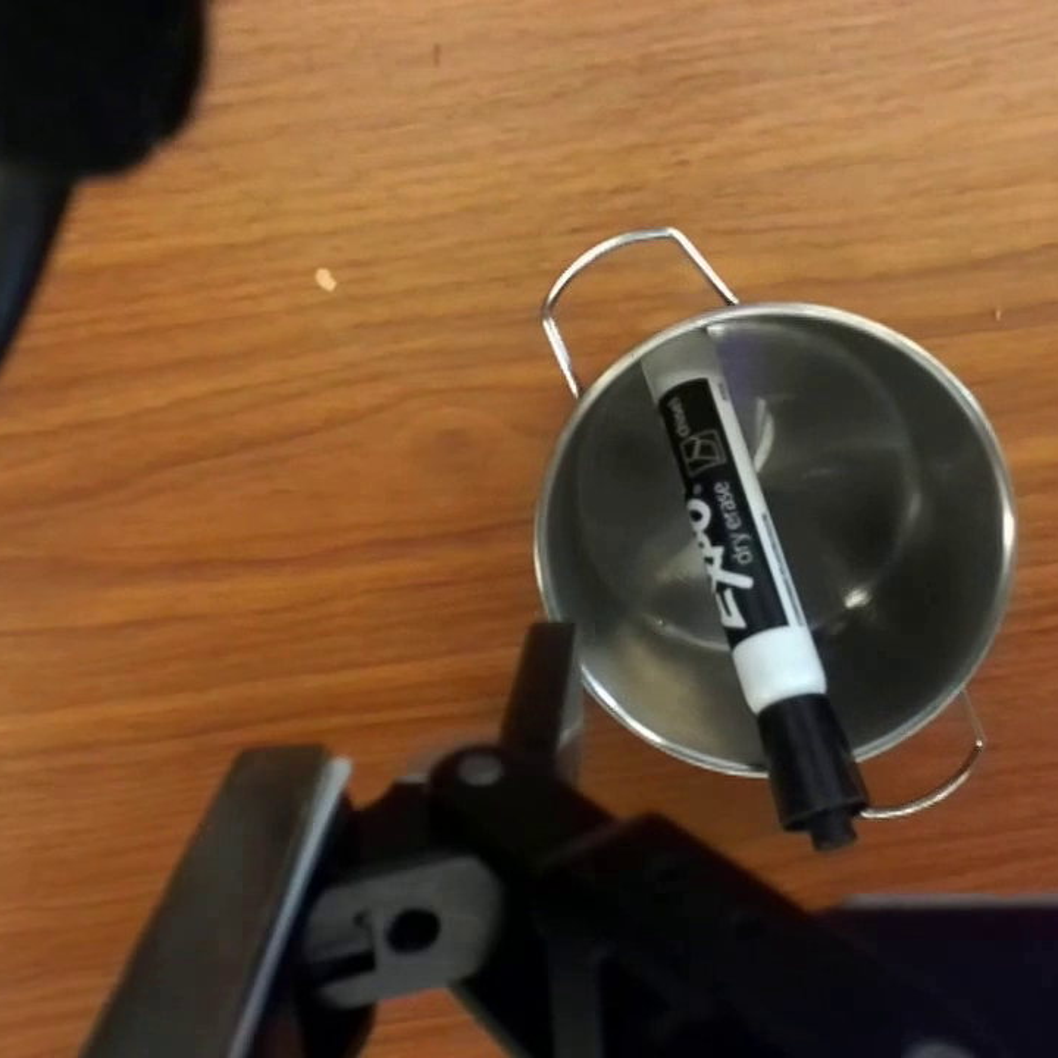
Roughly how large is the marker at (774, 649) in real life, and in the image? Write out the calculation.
Actual size ≈ 11.7 cm
Edge pixels: (679, 338), (835, 847)
Size in the image = √((835 − 679)² + (847 − 338)²) = 532 px
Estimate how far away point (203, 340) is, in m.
0.27
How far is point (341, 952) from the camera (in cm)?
9.3
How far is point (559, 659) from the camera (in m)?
0.14
